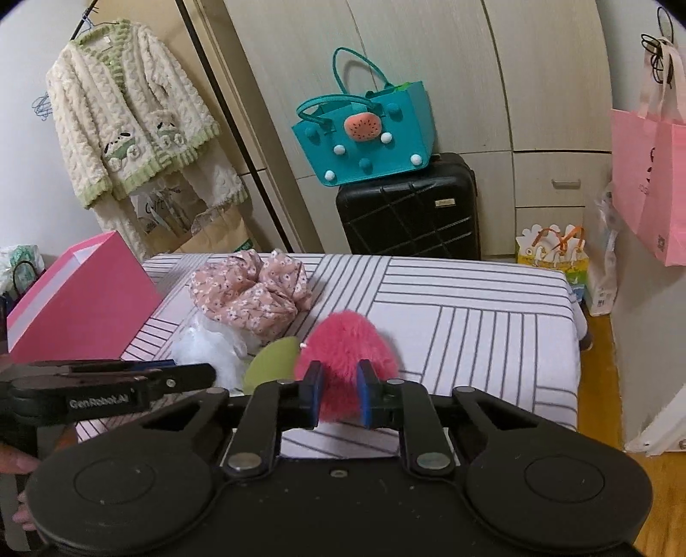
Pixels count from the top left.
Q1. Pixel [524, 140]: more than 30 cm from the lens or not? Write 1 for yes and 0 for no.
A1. 1

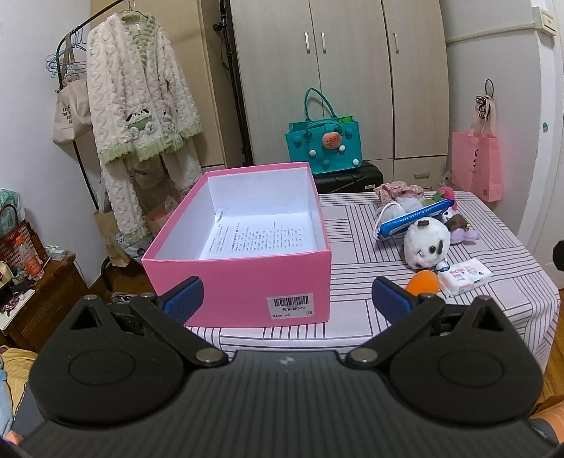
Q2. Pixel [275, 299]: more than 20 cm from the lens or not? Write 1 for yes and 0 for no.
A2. 1

